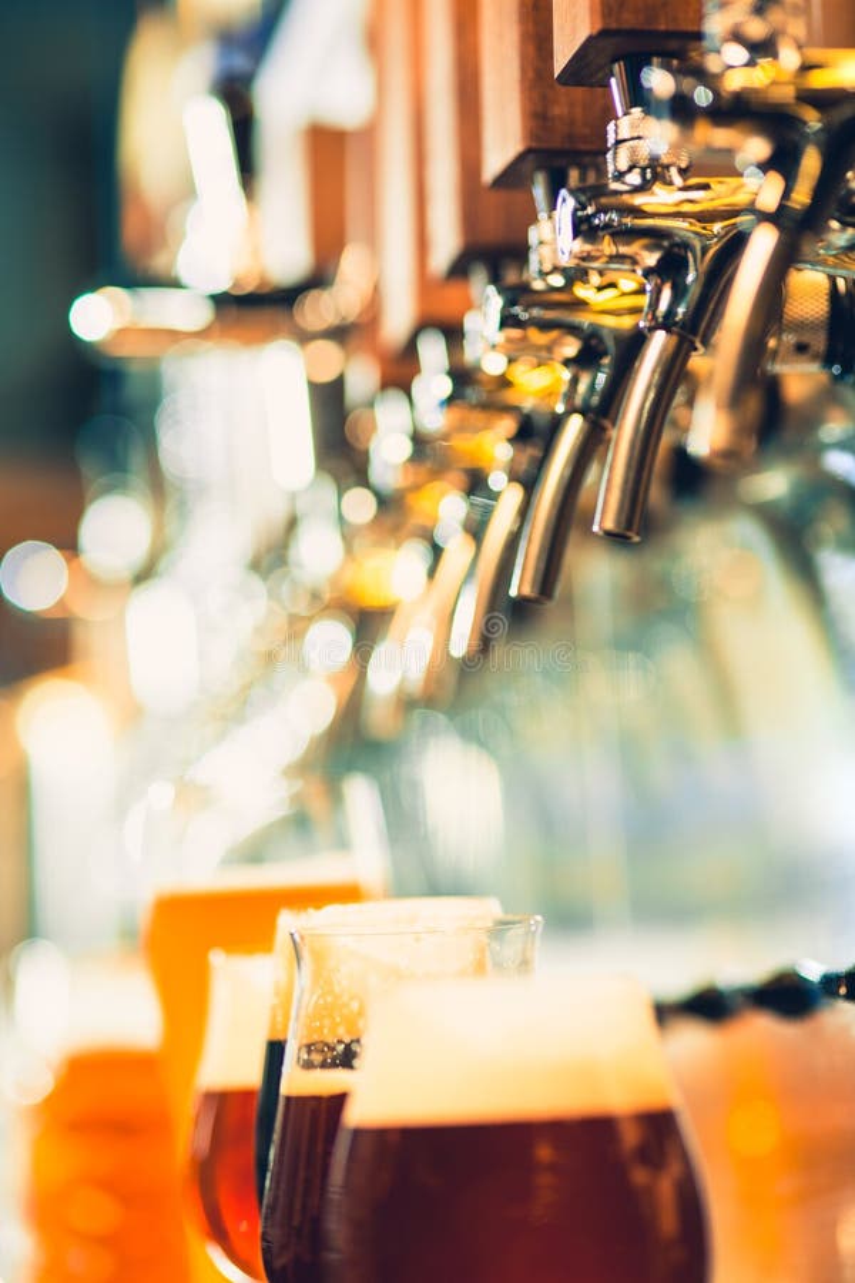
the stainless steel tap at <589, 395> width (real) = 0.039 m
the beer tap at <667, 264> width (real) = 0.046 m
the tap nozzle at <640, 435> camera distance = 0.736 m
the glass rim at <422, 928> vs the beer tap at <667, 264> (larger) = the beer tap
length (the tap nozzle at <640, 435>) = 0.056 m
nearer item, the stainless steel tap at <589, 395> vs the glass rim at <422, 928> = the glass rim
